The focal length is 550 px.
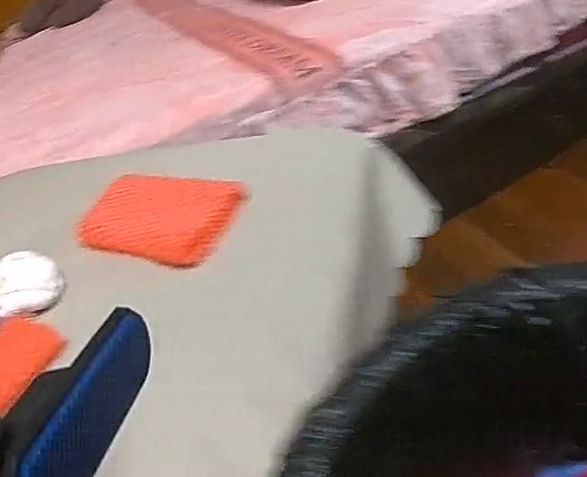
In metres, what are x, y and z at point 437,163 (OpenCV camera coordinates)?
(0.283, -0.146, 1.041)

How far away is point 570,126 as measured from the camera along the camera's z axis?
1.177 m

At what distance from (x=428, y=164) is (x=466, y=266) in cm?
21.5

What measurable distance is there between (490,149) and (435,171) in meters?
0.155

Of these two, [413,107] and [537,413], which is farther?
[413,107]

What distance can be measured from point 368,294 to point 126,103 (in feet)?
2.203

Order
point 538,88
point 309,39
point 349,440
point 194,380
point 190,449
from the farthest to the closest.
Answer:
point 538,88
point 309,39
point 194,380
point 190,449
point 349,440

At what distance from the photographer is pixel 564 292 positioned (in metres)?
0.277

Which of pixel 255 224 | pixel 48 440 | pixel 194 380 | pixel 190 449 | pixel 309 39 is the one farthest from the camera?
pixel 309 39

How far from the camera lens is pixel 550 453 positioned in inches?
12.94

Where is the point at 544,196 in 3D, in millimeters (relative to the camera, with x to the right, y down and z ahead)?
(557, -84, 1120)

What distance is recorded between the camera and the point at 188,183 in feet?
1.594

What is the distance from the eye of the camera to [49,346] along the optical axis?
1.232 feet

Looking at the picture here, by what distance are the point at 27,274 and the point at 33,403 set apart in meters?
0.374

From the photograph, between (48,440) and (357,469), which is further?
(357,469)

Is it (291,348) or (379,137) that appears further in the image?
(379,137)

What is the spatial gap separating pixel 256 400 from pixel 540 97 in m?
1.044

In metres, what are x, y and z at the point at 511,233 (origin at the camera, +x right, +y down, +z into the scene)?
(0.448, -0.004, 1.066)

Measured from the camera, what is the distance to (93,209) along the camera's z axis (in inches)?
19.37

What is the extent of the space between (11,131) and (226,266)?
75.3 centimetres

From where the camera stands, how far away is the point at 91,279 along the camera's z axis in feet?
1.458

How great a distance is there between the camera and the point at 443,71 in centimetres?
96.6

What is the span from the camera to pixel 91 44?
4.328 feet
